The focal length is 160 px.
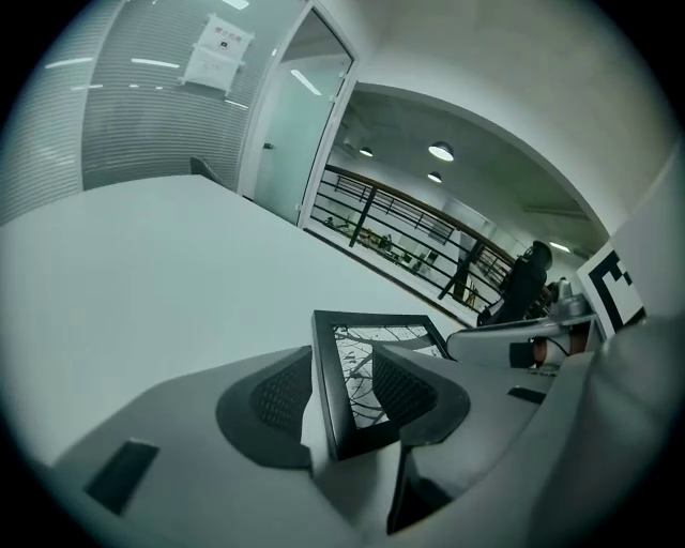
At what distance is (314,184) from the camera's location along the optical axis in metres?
1.874

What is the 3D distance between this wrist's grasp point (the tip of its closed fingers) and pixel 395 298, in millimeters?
176

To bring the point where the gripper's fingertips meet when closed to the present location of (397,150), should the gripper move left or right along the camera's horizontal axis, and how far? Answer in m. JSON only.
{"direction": "right", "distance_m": 2.011}

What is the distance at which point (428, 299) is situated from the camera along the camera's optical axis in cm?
195.8

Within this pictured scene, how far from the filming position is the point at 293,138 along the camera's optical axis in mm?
1655

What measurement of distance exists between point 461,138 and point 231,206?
5.475 metres

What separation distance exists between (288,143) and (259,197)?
921mm

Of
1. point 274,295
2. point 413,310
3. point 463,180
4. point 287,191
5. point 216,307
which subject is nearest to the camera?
point 216,307

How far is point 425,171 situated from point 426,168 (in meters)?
0.130

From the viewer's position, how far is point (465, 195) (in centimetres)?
500.1

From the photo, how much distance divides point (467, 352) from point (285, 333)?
21.1 cm

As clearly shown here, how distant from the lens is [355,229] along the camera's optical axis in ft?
6.908

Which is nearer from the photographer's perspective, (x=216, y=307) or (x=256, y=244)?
(x=216, y=307)

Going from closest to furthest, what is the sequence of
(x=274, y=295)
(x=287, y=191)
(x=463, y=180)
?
(x=274, y=295)
(x=287, y=191)
(x=463, y=180)

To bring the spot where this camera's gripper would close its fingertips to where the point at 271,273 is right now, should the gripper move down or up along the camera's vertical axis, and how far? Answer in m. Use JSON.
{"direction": "up", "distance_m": 0.050}

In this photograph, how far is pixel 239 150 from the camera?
3.070 feet

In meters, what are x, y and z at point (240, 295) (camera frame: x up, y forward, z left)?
(-0.029, 0.167, 0.120)

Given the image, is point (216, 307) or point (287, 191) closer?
point (216, 307)

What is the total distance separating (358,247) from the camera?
2308mm

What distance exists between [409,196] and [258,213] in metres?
1.834

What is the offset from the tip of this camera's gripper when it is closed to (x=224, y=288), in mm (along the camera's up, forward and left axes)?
(33, 54, 149)

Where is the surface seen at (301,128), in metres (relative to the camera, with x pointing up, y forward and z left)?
(1.745, 1.573, 0.534)

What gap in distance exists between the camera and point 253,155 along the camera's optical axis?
1.941m

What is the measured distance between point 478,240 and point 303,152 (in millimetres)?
2303

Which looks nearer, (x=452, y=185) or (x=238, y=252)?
(x=238, y=252)

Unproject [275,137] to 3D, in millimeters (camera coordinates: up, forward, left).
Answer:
(1811, 1725, 937)

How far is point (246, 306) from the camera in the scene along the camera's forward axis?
16.1 centimetres
